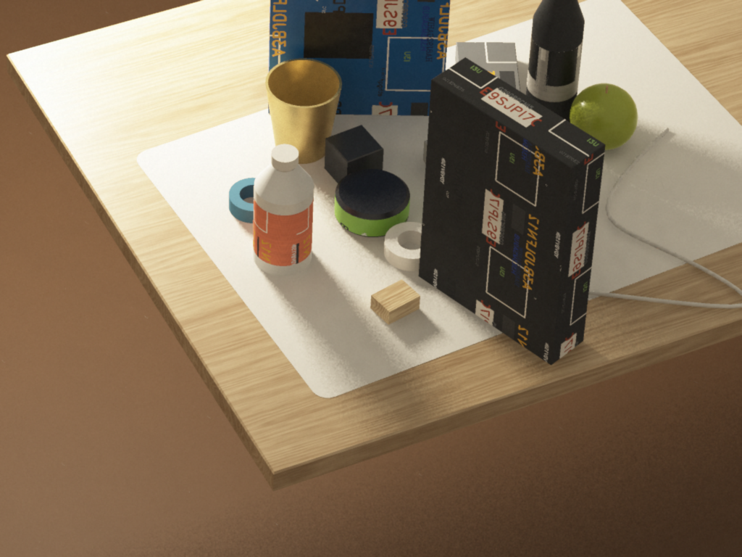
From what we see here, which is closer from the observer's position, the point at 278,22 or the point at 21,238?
the point at 278,22

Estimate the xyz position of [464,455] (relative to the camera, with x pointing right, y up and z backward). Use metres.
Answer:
(0.123, -0.232, -4.461)

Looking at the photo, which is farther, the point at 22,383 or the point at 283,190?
the point at 22,383

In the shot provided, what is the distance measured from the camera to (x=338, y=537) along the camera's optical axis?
4.348 meters

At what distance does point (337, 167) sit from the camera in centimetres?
388.4

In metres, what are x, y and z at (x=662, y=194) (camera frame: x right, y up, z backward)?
(0.335, 0.097, -3.908)

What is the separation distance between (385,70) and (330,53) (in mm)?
69

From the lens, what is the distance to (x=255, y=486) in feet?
14.457

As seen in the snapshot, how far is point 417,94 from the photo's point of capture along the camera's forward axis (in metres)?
3.968

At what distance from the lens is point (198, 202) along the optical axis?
3.868m

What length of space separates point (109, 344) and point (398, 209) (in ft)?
2.859

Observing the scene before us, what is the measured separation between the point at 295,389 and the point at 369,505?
756 millimetres

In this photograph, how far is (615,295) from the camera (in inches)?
148.67

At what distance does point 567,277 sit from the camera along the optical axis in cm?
361.8

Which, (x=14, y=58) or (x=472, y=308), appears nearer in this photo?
(x=472, y=308)

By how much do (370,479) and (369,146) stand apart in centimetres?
68.5

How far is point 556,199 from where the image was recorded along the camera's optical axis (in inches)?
139.57
